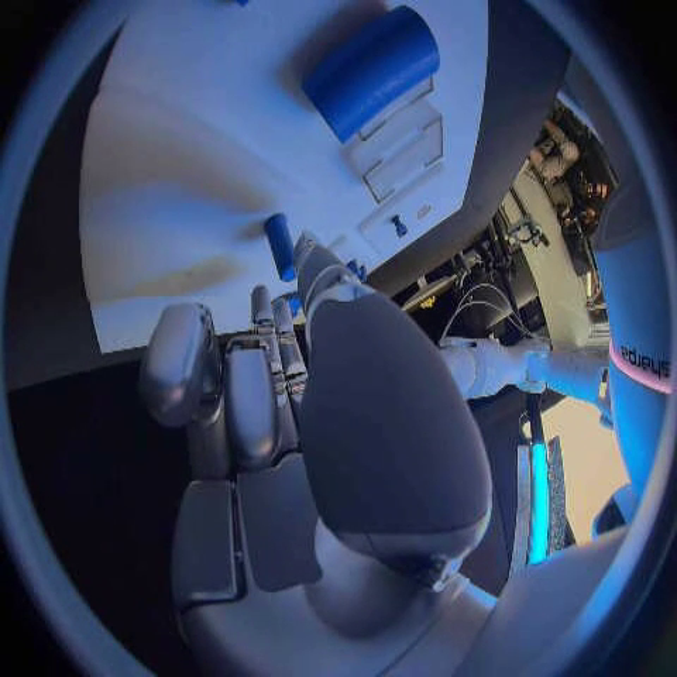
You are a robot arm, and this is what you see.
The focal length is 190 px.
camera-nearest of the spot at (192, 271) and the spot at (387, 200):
the spot at (192, 271)
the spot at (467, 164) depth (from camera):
6.3 inches
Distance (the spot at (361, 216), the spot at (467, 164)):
6.0 inches
